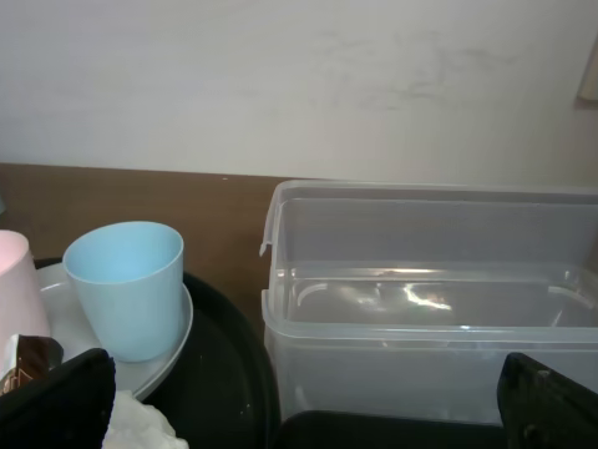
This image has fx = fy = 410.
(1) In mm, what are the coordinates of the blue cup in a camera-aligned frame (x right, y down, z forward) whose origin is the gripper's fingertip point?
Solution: (-133, -8, 204)
